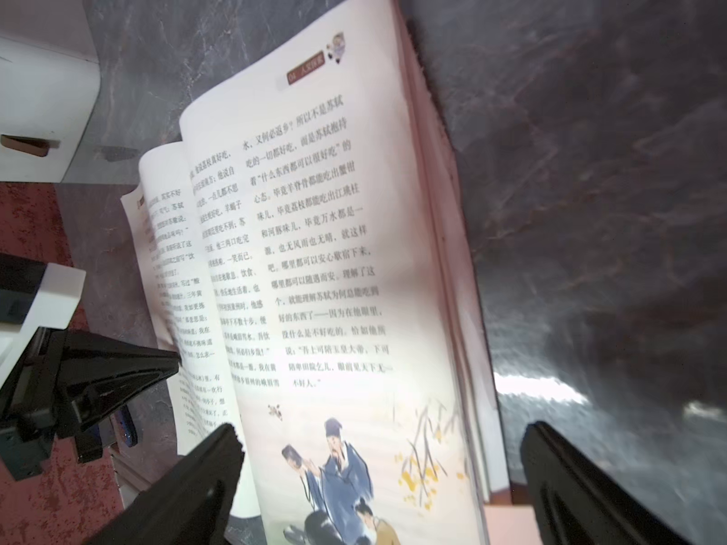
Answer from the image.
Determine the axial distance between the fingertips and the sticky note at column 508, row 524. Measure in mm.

roughly 11 millimetres

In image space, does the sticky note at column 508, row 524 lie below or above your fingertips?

below

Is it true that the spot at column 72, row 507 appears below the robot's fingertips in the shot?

yes

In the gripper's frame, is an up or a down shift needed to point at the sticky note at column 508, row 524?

down

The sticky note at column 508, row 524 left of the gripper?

no

